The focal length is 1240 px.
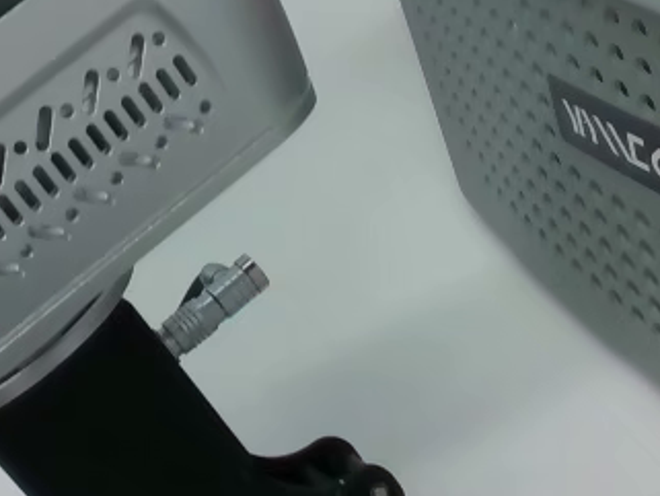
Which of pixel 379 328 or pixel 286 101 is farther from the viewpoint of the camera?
pixel 379 328

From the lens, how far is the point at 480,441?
39.9 cm

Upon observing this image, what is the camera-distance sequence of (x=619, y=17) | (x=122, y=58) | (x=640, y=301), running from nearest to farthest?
(x=122, y=58), (x=619, y=17), (x=640, y=301)

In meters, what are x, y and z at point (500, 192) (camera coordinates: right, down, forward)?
(0.058, -0.019, 0.433)

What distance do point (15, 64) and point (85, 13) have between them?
0.01m

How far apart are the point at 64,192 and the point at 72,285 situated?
0.054 feet

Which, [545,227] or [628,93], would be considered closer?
[628,93]

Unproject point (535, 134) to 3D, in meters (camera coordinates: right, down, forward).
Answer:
(0.060, -0.033, 0.373)

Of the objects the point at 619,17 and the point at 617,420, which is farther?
the point at 617,420

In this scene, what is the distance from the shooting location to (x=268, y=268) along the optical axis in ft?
1.65

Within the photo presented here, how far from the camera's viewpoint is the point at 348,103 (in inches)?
22.87

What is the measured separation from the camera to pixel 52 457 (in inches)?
9.33

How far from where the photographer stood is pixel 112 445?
24.1 cm

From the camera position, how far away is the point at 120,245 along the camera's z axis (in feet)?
0.68

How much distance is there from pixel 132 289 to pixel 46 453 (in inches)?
11.27

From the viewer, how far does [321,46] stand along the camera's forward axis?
0.63 meters

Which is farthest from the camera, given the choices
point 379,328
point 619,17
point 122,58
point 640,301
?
point 379,328

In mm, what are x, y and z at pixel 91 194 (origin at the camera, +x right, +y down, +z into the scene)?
(-39, -9, 202)

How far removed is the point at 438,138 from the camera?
53.6cm

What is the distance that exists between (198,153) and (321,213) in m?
0.31

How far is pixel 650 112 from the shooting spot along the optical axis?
0.996 feet

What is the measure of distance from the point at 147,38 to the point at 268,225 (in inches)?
12.93

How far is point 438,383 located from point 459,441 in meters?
0.03
